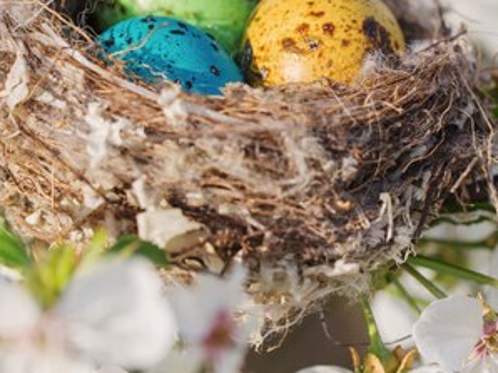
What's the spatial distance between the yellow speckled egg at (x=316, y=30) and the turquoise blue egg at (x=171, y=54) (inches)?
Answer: The yellow speckled egg at (x=316, y=30) and the turquoise blue egg at (x=171, y=54) sit about 1.0 inches from each other.
